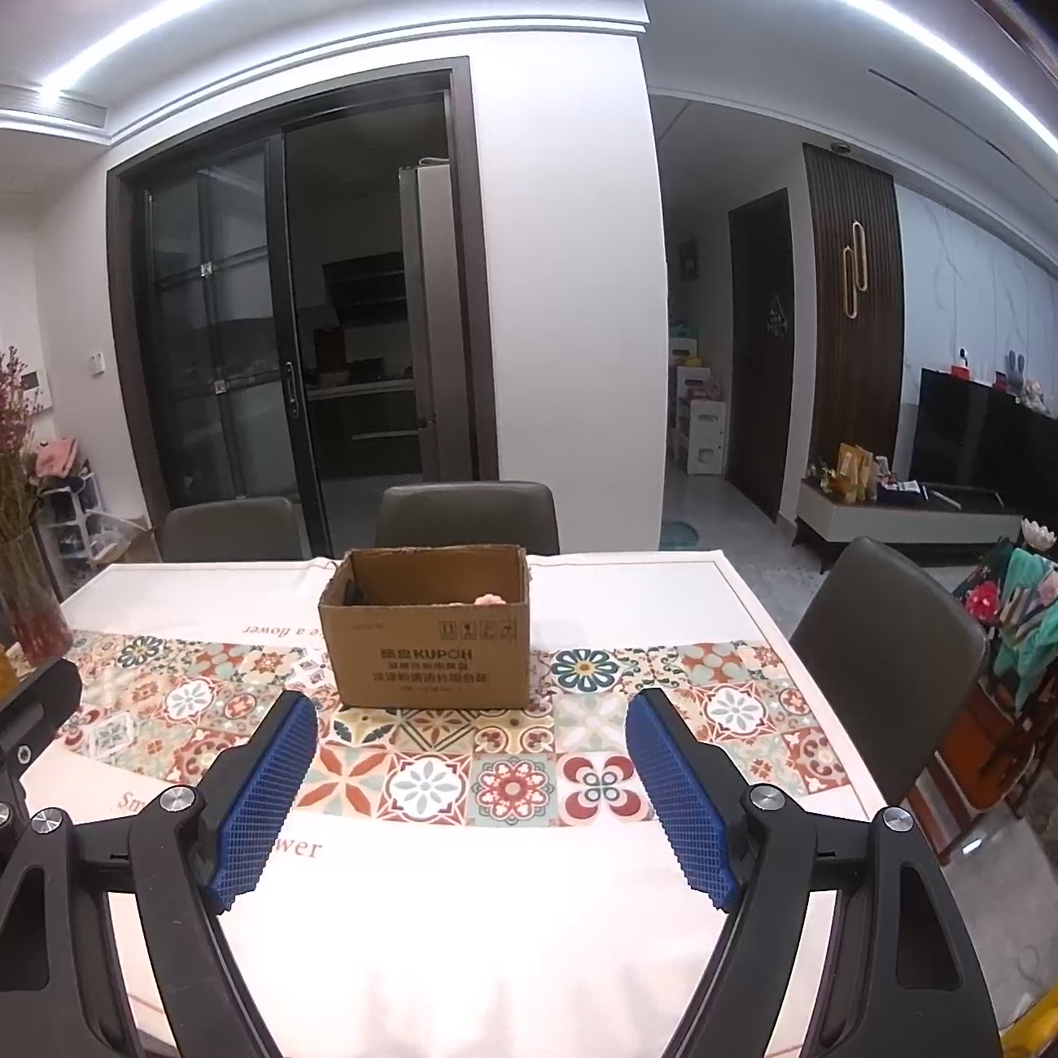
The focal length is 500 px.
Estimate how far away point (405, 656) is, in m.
0.55
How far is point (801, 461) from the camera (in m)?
2.36
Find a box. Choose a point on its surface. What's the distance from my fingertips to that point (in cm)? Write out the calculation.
Where the fingertips would meet: at (475, 699), depth ~ 12.9 cm
Box: at (406, 633), depth ~ 53.8 cm
Ahead = object depth - fingertip depth = 53.8 - 12.9 = 40.9 cm
Right of the fingertips ~ -7.1 cm
Down from the fingertips ~ 4.2 cm
Straight-line distance = sqrt(ahead**2 + right**2 + down**2) = sqrt(40.9**2 + (-7.1)**2 + 4.2**2) = 41.7 cm
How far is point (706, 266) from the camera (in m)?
3.19
